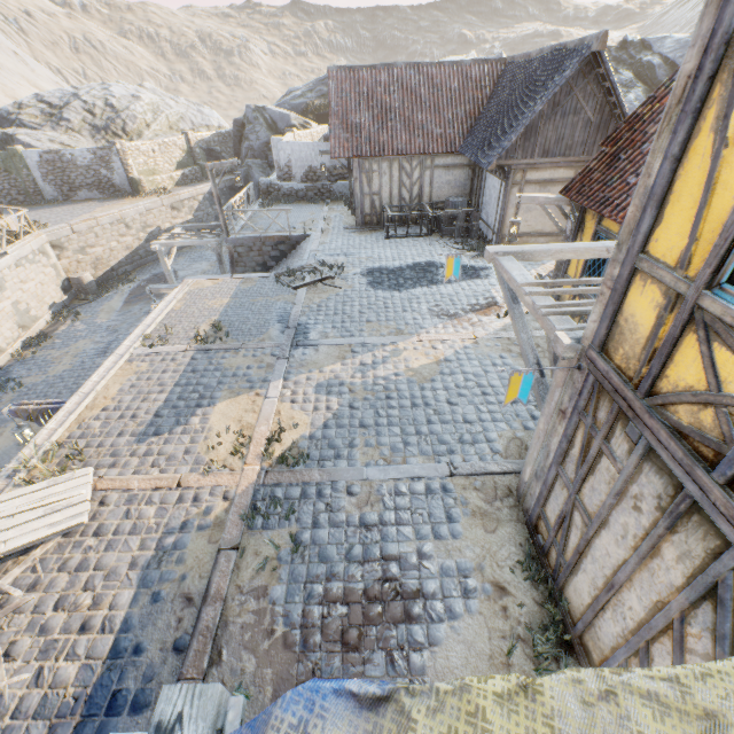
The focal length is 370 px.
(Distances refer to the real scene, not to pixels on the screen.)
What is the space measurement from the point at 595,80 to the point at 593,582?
1362 cm

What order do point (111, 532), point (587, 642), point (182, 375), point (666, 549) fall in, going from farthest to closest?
point (182, 375) → point (111, 532) → point (587, 642) → point (666, 549)

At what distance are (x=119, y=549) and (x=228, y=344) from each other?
535 centimetres

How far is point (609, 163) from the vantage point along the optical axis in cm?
810

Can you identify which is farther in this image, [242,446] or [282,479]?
[242,446]

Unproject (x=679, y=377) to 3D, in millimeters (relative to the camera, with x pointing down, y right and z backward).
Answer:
(76, 2192, -2574)

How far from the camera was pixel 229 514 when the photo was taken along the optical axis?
18.4 ft

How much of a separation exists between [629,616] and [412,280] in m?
10.5

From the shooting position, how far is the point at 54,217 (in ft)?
70.1

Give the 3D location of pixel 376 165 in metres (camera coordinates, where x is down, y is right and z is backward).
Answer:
(-8.65, 0.42, -15.77)

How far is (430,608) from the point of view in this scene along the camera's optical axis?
14.9 ft

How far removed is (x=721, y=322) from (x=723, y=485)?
3.29 feet

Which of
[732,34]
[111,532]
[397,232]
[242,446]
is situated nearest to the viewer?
[732,34]

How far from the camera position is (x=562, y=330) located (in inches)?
161

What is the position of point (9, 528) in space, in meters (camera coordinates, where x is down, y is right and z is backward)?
(2.39, -5.31, -5.45)

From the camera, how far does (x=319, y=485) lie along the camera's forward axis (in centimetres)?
602

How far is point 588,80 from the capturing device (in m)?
10.9

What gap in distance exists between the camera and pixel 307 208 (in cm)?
2072

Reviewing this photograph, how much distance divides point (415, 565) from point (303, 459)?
249 cm

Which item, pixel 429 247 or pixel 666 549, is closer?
pixel 666 549

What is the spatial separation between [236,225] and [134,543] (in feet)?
53.6

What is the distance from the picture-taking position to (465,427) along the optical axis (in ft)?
22.7

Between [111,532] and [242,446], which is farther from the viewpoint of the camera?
[242,446]
